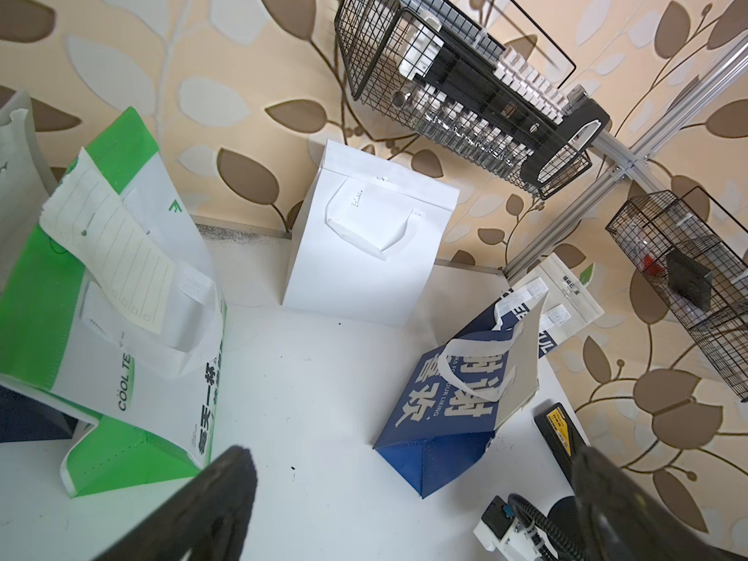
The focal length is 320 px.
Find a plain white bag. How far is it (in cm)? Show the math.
Location: (374, 215)
Endpoints: (337, 315), (394, 163)
Span in the image = sqrt((394 - 337)^2 + (315 - 163)^2) = 162 px
True span ≈ 25.5 cm
Distance = focal length * true span / span in the image = 320 * 25.5 / 162 = 50.4 cm
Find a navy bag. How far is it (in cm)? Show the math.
Location: (460, 396)
Endpoints: (397, 471), (538, 303)
Span in the image = sqrt((538 - 397)^2 + (471 - 303)^2) = 219 px
True span ≈ 30.0 cm
Distance = focal length * true span / span in the image = 320 * 30.0 / 219 = 43.8 cm
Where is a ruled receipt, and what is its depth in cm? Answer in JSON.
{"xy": [87, 219], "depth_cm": 21.0}
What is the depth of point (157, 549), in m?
0.062
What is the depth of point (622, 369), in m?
0.769
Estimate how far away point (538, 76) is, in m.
0.369
